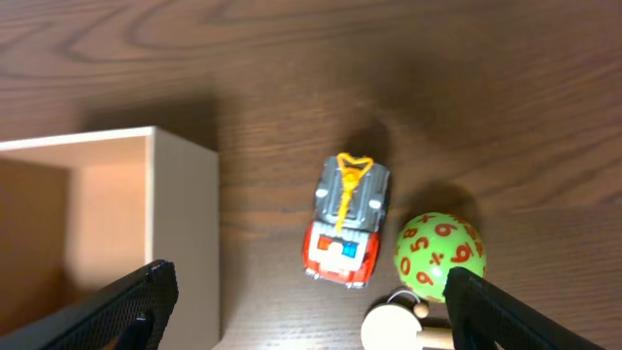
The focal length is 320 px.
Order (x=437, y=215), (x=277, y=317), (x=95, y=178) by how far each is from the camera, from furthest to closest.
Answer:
(x=95, y=178) > (x=277, y=317) > (x=437, y=215)

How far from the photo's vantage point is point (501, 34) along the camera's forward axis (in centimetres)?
28.6

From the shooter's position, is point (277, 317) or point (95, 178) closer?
point (277, 317)

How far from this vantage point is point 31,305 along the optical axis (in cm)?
30.2

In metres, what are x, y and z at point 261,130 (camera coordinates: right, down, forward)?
(-0.047, -0.043, 0.321)

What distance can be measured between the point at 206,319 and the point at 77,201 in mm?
209

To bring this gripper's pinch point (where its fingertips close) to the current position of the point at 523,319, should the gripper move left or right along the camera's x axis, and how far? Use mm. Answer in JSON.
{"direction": "right", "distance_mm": 44}

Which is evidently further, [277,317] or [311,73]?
[311,73]

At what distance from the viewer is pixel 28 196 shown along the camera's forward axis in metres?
0.307

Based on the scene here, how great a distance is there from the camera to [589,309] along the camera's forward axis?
0.244 meters

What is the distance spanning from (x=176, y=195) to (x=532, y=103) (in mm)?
312

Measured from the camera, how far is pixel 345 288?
28.3 centimetres

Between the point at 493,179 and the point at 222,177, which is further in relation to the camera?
the point at 222,177

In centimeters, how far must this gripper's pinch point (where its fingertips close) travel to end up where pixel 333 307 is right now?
20.8

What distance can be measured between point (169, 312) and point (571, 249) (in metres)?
0.300

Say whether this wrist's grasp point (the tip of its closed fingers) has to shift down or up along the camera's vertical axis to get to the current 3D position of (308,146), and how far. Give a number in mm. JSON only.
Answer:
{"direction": "up", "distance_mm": 61}

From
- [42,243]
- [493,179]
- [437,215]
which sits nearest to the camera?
[437,215]

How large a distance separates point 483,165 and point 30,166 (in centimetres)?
43.3

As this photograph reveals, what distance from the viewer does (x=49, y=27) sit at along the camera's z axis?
0.404m

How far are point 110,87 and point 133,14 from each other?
9.5 centimetres

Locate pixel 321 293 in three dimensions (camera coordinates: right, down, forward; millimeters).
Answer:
(12, 109, 286)

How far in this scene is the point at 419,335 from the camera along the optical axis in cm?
25.8

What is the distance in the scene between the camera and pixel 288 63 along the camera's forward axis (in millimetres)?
326

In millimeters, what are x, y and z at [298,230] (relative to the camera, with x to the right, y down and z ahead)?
(-9, 54, 299)

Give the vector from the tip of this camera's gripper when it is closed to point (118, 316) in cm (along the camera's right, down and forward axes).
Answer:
(-4.3, -0.3, -2.5)

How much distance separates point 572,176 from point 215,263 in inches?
12.76

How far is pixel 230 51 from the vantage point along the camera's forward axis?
34.2cm
